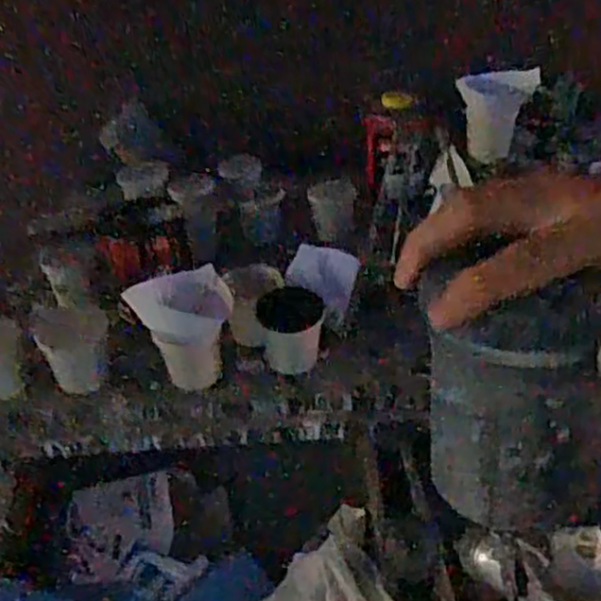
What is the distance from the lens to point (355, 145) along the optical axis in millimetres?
1025

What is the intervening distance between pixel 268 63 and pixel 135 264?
302 millimetres

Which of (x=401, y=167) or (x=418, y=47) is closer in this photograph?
(x=418, y=47)

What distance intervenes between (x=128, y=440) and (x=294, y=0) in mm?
524

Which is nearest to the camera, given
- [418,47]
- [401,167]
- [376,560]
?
[376,560]

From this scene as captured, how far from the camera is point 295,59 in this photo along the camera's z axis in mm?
899

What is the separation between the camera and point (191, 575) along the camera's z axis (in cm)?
78.8

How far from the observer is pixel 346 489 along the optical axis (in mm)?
798

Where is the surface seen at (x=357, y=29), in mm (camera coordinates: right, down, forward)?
(69, -328, 880)

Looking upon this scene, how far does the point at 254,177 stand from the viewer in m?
1.021

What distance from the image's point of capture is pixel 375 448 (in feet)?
2.624

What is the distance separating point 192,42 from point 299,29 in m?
0.127

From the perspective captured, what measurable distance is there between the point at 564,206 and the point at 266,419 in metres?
0.546

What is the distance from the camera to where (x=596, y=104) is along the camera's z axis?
107.2 centimetres

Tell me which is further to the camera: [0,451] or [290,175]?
[290,175]

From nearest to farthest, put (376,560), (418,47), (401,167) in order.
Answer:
(376,560)
(418,47)
(401,167)

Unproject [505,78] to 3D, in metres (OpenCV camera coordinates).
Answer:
(0.297, -0.321, 1.054)

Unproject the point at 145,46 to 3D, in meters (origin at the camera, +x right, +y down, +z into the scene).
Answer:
(-0.183, -0.298, 0.849)

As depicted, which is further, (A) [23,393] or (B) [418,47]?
(B) [418,47]

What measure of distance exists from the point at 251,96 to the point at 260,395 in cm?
39.3

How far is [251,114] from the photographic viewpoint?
0.955 m

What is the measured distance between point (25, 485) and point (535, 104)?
0.874 metres

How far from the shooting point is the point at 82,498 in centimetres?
79.4
